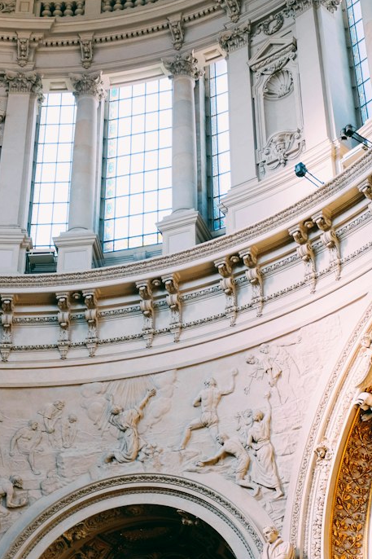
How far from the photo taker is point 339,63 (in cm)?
2385

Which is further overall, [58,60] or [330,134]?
[58,60]

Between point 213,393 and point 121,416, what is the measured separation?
191 centimetres

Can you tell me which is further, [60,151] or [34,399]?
[60,151]

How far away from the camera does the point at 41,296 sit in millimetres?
22946

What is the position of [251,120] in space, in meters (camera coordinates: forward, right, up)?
(24.44, 1.42, 3.41)

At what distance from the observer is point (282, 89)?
24.6 meters

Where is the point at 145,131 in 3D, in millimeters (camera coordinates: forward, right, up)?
(26598, -956, 3445)

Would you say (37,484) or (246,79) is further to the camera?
(246,79)

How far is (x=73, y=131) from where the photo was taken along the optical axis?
26.7 m

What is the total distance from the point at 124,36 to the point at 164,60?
4.61 ft

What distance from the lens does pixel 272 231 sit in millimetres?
21129

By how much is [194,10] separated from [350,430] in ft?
41.5

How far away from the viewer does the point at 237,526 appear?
19173mm

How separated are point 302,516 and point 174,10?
45.3ft

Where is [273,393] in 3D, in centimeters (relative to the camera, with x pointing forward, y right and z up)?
(2018, 158, -208)

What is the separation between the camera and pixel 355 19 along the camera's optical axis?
80.5 feet

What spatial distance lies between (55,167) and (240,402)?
857cm

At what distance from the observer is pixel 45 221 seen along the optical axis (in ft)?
83.6

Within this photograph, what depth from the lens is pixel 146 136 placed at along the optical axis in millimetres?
26492

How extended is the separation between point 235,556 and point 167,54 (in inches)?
508
